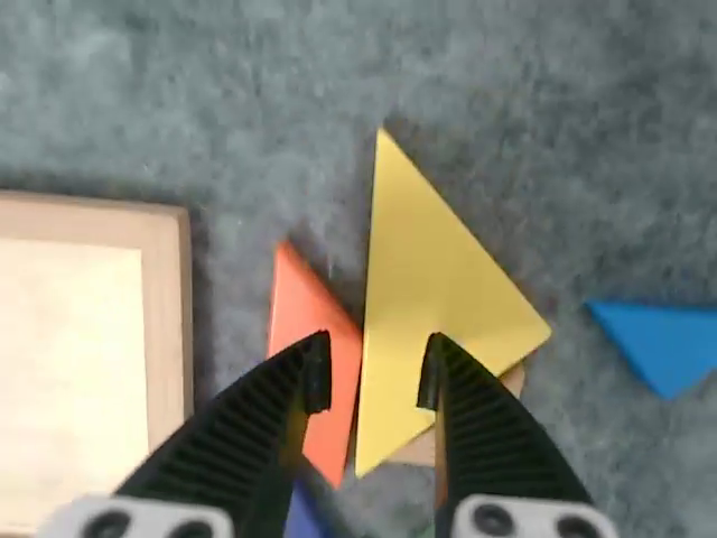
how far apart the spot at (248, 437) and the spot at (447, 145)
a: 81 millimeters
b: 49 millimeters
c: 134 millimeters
a
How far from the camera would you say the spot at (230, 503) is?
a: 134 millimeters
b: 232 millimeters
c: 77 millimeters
c
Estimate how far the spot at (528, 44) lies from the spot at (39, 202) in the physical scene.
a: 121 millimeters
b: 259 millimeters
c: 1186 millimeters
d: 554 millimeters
a
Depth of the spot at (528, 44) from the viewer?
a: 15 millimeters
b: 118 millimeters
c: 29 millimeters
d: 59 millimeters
b
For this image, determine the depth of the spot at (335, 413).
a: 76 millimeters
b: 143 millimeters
b
